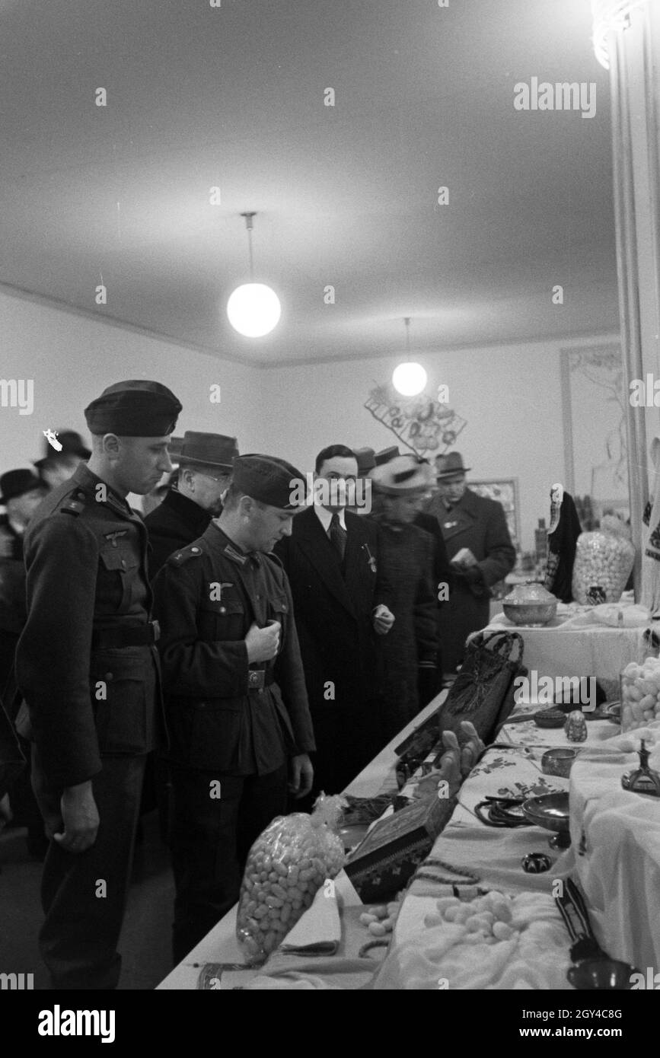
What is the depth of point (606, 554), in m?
2.10
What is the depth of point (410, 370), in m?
3.49
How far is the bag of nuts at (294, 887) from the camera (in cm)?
117.6
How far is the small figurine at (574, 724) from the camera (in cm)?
153.3
